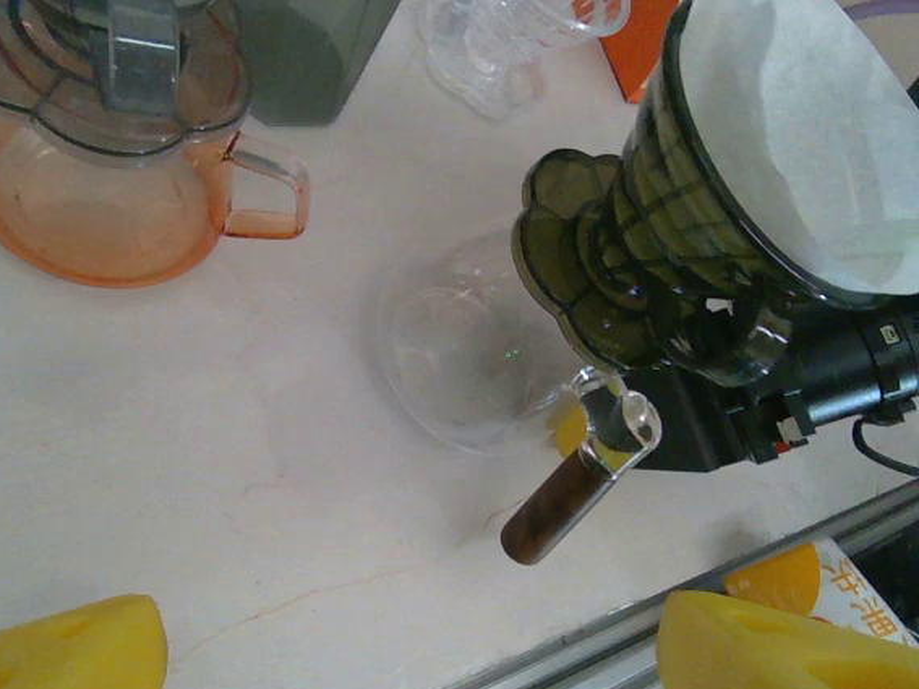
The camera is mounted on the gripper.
> What is the vertical displacement of the dark green ribbed plastic dripper from the gripper axis in the tool frame? (Unit: cm) Count up as positive.
3.4
> gripper to the white paper coffee filter: go left or go right?
right
> hmm, the brown handle... left of my hand or right?
right
> Would the gripper still be short of the dark green ribbed plastic dripper after advancing 7 cm in the direction it points? Return a boolean.
true
> I want to point straight at the white paper coffee filter. In my camera view, up or down?
up
> If the gripper moves 5 cm in the direction it points, is it still short of the white paper coffee filter, or not? Return a boolean.
true
> L/R offset to the dark green ribbed plastic dripper from the tips? (Unit: cm) Positive means right.
7.6
